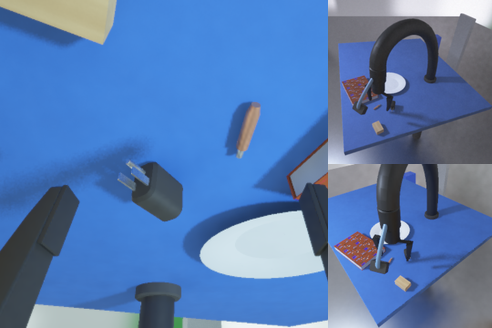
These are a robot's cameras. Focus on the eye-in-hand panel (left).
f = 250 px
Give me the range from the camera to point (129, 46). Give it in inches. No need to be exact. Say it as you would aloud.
five inches
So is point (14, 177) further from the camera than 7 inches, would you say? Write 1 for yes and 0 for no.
1
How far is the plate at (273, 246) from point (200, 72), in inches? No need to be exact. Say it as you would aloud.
eleven inches
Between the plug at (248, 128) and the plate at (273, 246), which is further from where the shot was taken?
the plate
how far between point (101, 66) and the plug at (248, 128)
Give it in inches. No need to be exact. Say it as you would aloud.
four inches
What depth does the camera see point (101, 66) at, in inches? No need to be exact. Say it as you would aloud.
six inches
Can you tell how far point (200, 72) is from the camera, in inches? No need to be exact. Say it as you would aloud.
six inches
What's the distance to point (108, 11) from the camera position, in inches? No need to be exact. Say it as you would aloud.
four inches
